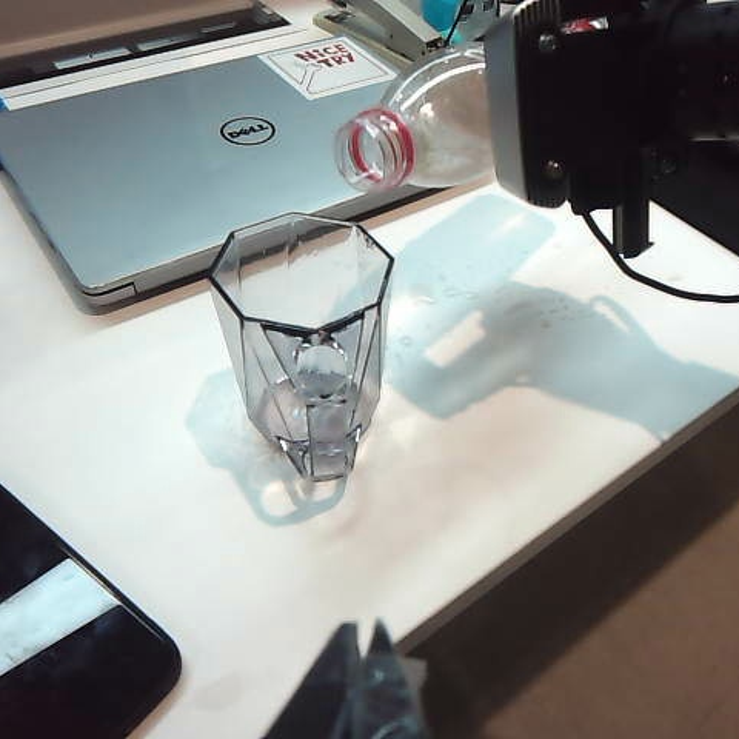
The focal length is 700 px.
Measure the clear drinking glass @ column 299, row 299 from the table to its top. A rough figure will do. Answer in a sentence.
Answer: As it sits, the clear drinking glass @ column 299, row 299 is 4 in tall.
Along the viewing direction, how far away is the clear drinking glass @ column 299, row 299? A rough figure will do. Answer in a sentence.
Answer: The depth of the clear drinking glass @ column 299, row 299 is 14 in.
